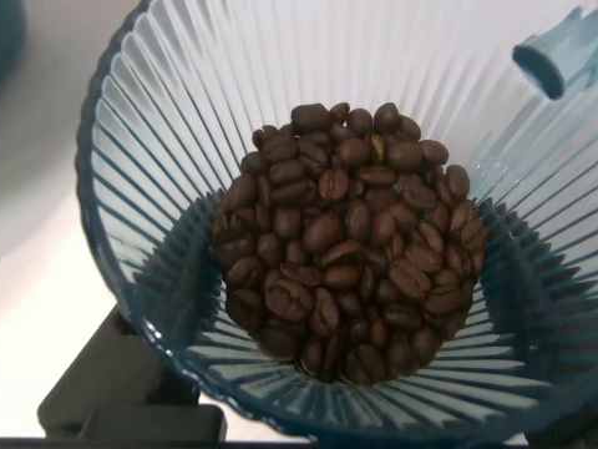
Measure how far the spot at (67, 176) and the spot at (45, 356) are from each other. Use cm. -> Around 8.2 centimetres
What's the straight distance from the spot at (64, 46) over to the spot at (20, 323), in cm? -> Around 15.0 centimetres
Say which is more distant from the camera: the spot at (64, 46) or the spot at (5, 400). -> The spot at (64, 46)
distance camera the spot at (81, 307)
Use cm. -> Around 17.3 centimetres
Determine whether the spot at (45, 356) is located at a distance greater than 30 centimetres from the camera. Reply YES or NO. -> NO
